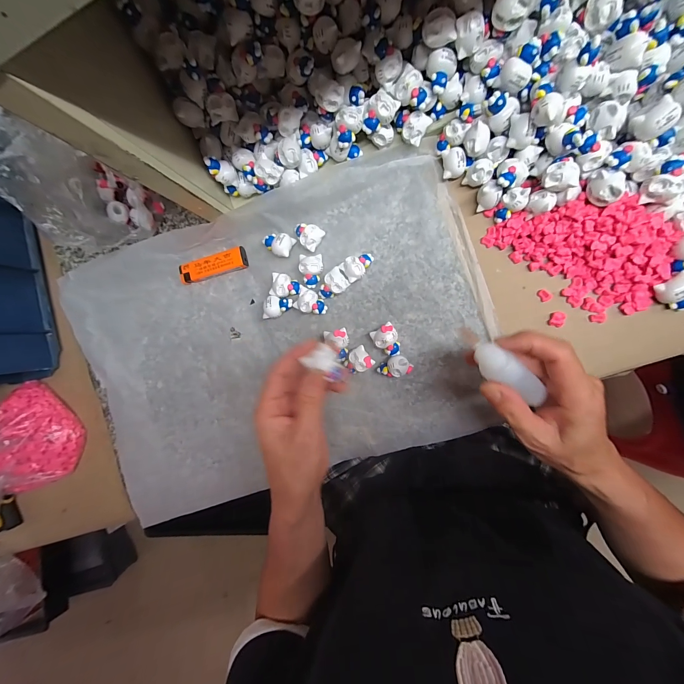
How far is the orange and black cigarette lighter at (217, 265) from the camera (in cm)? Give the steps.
Edge pixels: (179, 275), (246, 256)
Actual size ≈ 8.1 cm
Size in pixels = √((246 − 179)² + (275 − 256)²) = 70 px
Focal length ≈ 300 px
Depth = focal length × actual size / size in pixels = 300 × 8.1 / 70 = 34.7 cm
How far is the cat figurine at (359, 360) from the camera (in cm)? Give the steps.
Edge pixels: (351, 350), (366, 371)
Actual size ≈ 2.8 cm
Size in pixels = √((366 − 351)² + (371 − 350)²) = 26 px
Depth = focal length × actual size / size in pixels = 300 × 2.8 / 26 = 32.3 cm
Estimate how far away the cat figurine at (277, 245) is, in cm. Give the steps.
Edge pixels: (262, 242), (296, 242)
Actual size ≈ 3.7 cm
Size in pixels = 296 − 262 = 34 px
Depth = focal length × actual size / size in pixels = 300 × 3.7 / 34 = 32.6 cm
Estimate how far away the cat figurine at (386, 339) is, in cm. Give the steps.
Edge pixels: (382, 325), (399, 354)
Actual size ≈ 3.5 cm
Size in pixels = √((399 − 382)² + (354 − 325)²) = 34 px
Depth = focal length × actual size / size in pixels = 300 × 3.5 / 34 = 30.9 cm
